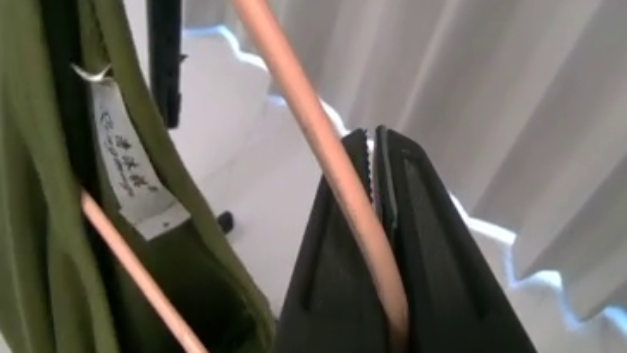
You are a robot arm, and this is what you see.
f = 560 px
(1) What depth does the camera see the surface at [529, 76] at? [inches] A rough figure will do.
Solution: Approximately 45in.
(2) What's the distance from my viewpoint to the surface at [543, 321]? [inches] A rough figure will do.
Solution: Approximately 52in.
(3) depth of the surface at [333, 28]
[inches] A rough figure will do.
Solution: Approximately 57in.
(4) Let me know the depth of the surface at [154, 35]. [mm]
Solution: Approximately 723mm.
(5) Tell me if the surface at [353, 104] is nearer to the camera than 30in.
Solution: No.
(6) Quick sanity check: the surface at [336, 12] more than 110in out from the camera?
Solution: No.
